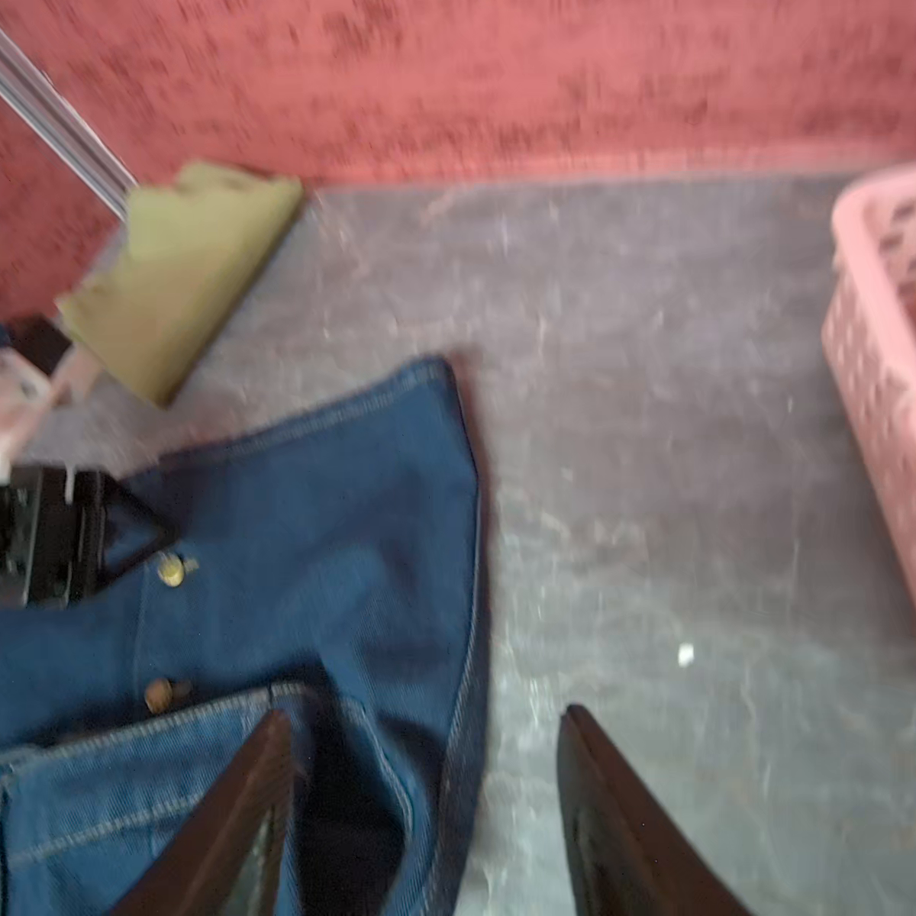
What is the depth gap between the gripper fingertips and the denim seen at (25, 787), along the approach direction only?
Approx. 11.7 cm
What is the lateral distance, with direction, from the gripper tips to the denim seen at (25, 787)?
Left: 22.5 cm
